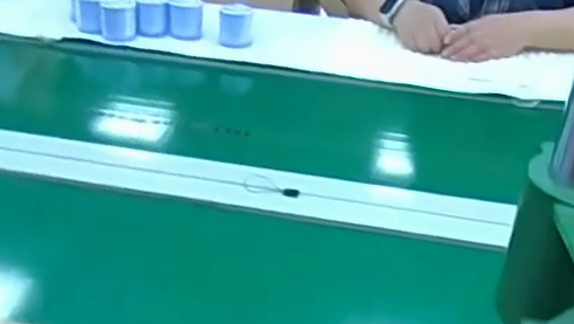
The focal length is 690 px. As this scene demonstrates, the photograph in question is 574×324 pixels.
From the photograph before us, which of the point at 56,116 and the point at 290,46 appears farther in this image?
the point at 56,116

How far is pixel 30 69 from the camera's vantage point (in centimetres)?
144.1

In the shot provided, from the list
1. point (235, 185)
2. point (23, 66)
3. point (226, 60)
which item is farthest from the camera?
point (23, 66)

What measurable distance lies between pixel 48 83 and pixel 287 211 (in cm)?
91.4

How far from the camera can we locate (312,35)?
46.53 inches

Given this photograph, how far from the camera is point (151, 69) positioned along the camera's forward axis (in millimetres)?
1177

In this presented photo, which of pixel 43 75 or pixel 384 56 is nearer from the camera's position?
pixel 384 56

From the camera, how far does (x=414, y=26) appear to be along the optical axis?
1.16m

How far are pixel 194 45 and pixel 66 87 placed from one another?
51.9cm

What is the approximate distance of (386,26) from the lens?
1.21m

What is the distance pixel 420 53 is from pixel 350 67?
0.427 ft

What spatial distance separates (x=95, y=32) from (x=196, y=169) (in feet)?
1.47

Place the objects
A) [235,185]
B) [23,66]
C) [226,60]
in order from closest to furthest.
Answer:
[235,185]
[226,60]
[23,66]

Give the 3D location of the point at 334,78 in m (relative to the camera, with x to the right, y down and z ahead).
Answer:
(0.079, -0.136, 1.128)

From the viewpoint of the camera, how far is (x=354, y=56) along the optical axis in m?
1.14

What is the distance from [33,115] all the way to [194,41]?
1.762 ft

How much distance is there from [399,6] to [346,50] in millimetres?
124

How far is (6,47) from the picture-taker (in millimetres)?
1417

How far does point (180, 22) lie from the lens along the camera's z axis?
1164 mm

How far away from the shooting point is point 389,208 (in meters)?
0.73

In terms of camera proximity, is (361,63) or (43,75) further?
(43,75)

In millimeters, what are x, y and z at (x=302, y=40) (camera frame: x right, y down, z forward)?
(26, -209, 1177)

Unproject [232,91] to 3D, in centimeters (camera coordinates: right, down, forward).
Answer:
(-9.4, -12.1, 118.7)
